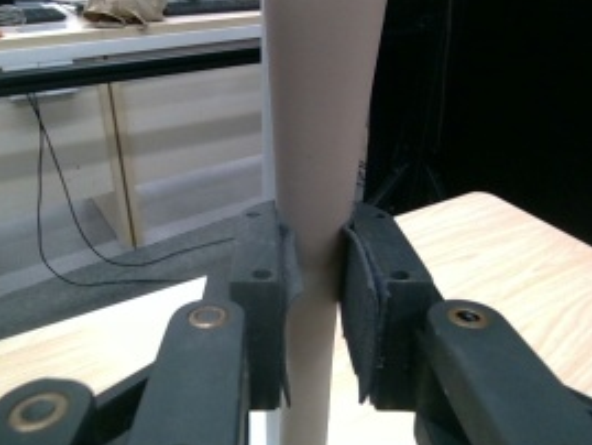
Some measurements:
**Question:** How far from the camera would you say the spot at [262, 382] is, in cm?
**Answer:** The spot at [262, 382] sits about 8 centimeters away.

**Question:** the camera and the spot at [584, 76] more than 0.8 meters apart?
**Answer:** yes

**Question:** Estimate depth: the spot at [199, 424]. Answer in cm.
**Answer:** I'd estimate 5 centimeters.

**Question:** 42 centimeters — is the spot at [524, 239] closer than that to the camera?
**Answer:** no

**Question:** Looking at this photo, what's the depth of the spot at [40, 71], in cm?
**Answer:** It's roughly 91 centimeters from the lens.

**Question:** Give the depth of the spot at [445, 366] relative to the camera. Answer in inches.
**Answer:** 3 inches.

